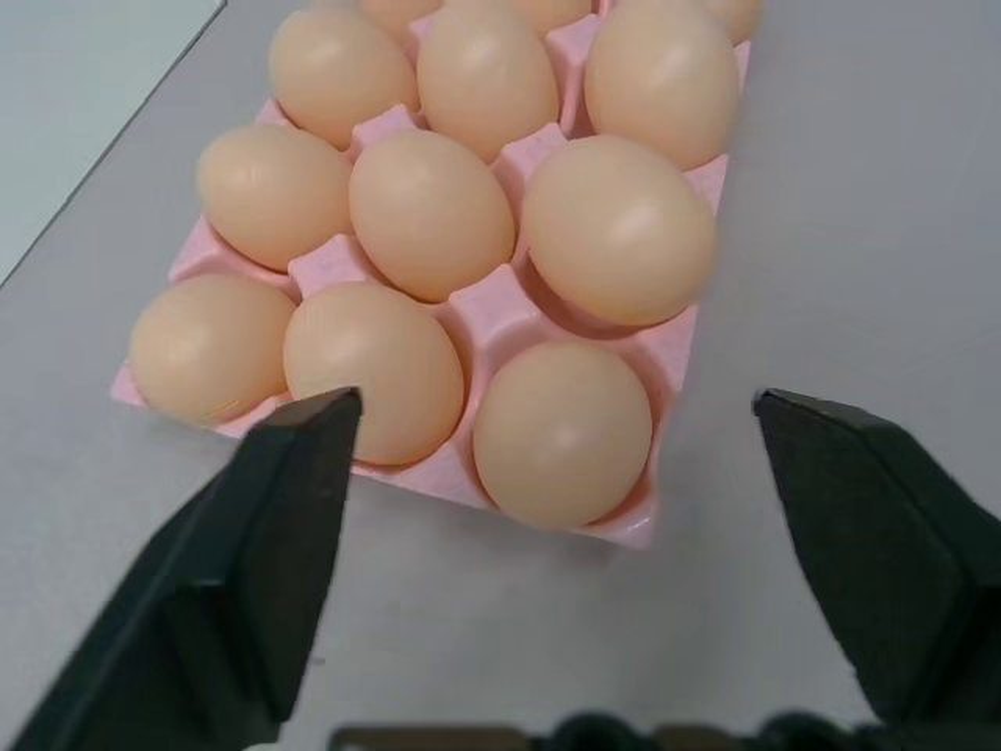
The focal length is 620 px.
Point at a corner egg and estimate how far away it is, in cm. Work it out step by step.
Location: (562, 434)
Edge pixels: (562, 341), (562, 528)
Span in pixels = 528 − 341 = 187 px
Physical span ≈ 3.7 cm
Distance = focal length × physical span ÷ span in pixels = 620 × 3.7 ÷ 187 = 12.3 cm
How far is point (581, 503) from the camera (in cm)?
11.6
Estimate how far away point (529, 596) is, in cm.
13.8
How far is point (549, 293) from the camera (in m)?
0.14
